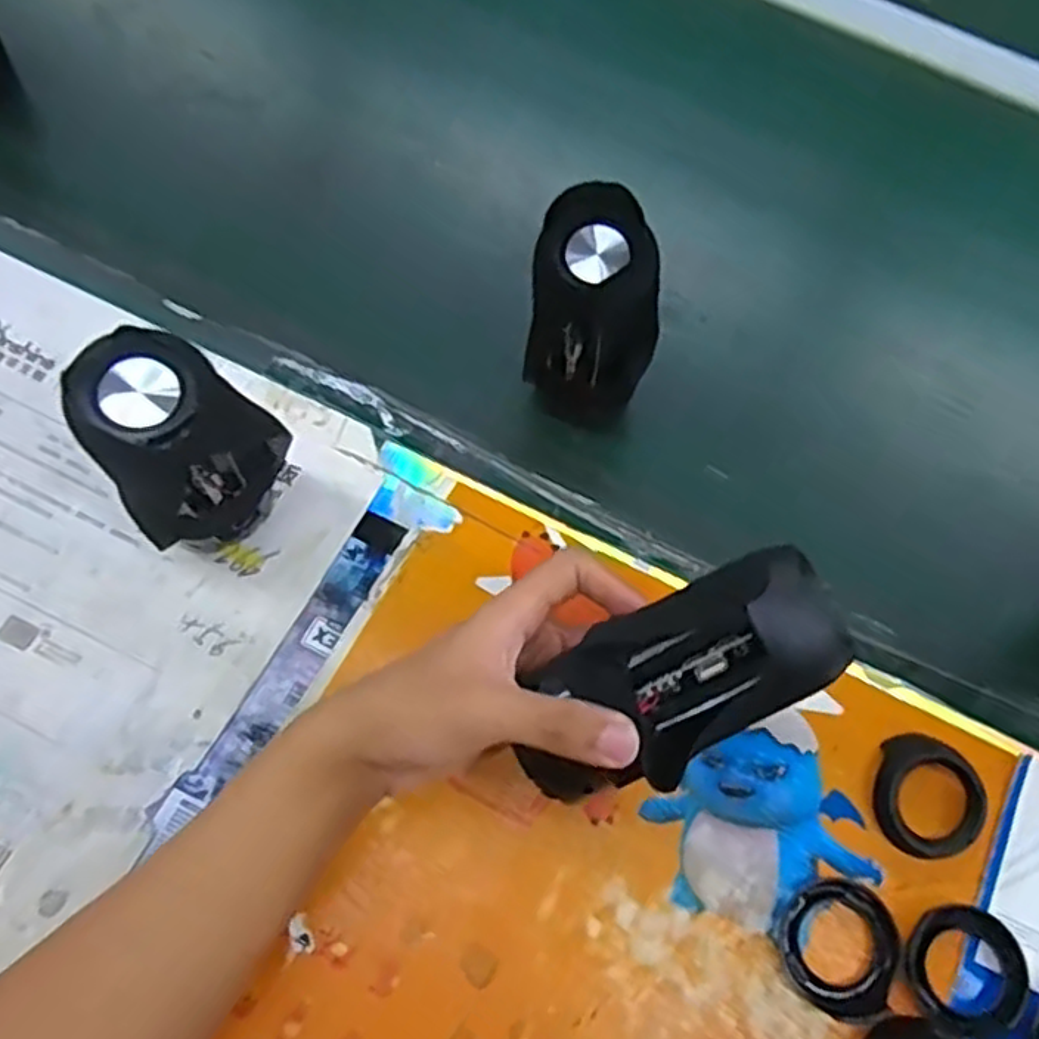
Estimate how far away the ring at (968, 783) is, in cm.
47.8
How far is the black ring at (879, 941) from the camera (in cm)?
45.5
